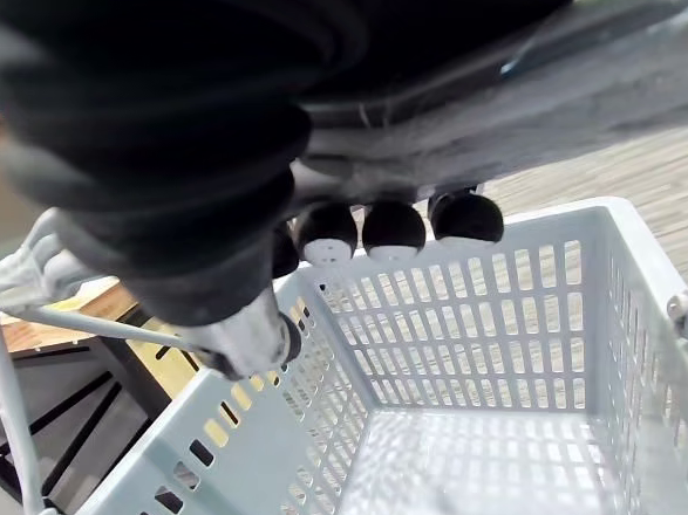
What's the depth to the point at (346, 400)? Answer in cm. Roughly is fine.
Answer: 37cm
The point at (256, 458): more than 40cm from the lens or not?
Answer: No
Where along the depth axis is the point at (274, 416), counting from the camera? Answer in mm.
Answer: 282mm
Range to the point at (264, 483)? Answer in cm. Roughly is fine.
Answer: 26cm
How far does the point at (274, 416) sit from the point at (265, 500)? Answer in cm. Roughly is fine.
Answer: 6cm
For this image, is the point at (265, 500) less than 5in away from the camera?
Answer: No
